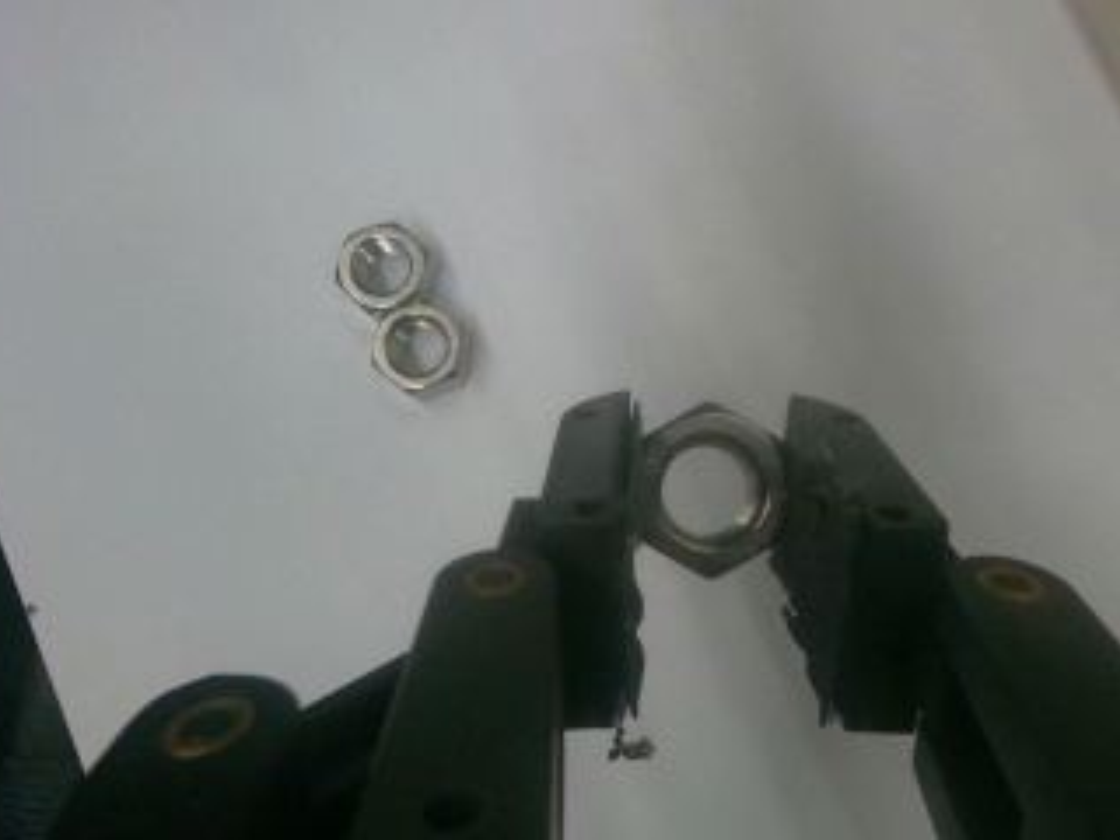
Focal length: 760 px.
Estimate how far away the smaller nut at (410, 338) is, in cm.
19.2
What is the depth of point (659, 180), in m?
0.198
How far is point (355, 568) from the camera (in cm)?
18.4
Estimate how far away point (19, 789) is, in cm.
22.2
